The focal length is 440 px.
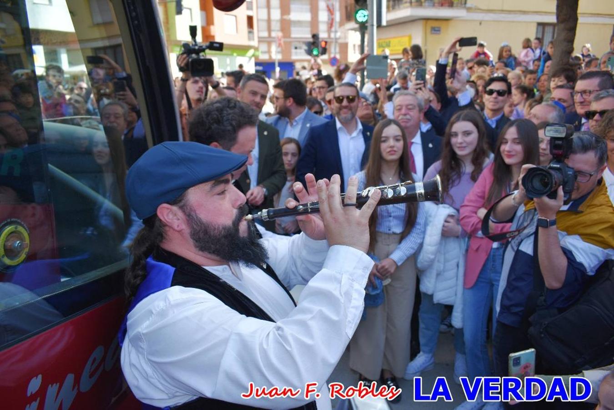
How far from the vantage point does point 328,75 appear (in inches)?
375

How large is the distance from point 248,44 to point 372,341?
1393 inches

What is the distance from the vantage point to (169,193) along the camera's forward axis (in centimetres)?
165

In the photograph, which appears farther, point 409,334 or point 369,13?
point 369,13

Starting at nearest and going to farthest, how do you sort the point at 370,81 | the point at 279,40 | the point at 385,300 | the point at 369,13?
the point at 385,300 → the point at 369,13 → the point at 370,81 → the point at 279,40

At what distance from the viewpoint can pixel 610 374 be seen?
192 cm

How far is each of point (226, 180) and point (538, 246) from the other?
165cm

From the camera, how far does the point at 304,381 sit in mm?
1387

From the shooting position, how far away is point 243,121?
290 centimetres

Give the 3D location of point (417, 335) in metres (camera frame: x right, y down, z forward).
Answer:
(1.00, 1.18, 4.03)

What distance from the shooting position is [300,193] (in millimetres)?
2041

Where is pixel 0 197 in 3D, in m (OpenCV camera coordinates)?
(-1.09, -0.03, 1.58)

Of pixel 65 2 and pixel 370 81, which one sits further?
pixel 370 81

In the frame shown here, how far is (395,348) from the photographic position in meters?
3.49

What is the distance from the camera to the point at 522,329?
2.59 meters

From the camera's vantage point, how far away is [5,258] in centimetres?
157

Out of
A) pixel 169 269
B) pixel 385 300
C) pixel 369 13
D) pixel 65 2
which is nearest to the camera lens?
pixel 169 269

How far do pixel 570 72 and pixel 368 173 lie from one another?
4.60m

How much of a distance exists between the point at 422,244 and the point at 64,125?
2.51 m

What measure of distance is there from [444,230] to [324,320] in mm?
2179

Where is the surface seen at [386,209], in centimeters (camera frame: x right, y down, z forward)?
(60, 4, 338)

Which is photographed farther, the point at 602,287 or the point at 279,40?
the point at 279,40

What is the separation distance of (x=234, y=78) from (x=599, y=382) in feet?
25.2
